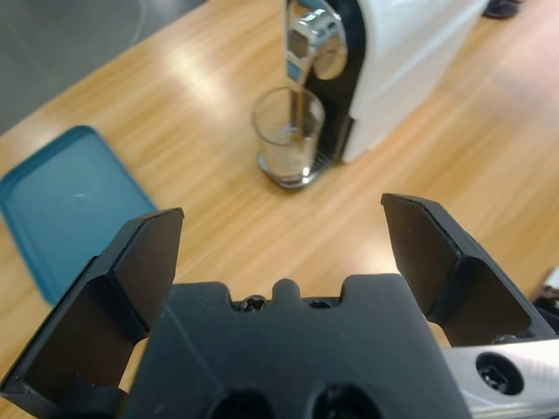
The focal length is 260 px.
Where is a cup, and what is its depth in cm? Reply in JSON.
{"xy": [288, 117], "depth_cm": 30.1}
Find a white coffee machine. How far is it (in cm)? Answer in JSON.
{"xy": [373, 57], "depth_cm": 19.4}
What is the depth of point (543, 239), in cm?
32.2
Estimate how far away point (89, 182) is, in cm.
36.4
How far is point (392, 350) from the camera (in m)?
0.046
